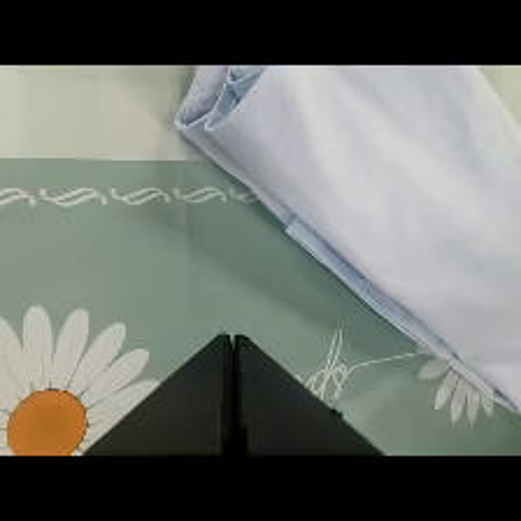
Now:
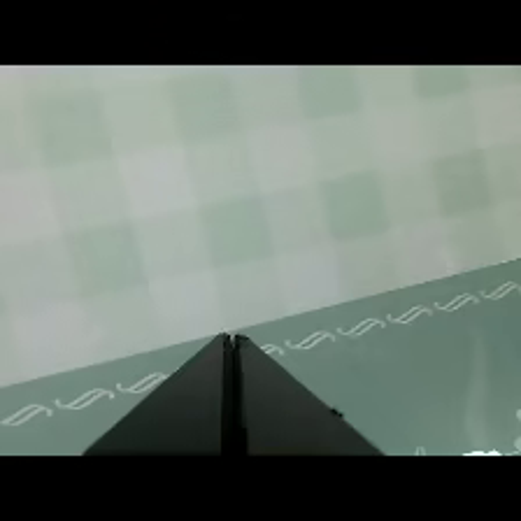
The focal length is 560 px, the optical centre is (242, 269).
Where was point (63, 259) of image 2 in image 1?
out of view
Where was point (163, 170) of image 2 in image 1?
out of view
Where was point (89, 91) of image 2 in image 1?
out of view
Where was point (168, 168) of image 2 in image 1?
out of view
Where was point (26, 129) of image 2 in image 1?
out of view
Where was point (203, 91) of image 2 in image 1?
out of view
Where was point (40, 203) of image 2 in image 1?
out of view
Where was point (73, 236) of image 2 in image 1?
out of view
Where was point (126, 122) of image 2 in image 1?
out of view
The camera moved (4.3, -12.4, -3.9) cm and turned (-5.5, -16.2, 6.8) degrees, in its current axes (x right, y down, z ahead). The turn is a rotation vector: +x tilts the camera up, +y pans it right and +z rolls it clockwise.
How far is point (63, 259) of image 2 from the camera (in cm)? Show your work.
In image 1: out of view, so can't triangulate
Depth by eye ≈ 30.4 cm
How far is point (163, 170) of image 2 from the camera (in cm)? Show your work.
In image 1: out of view, so can't triangulate
Depth by eye ≈ 31.4 cm
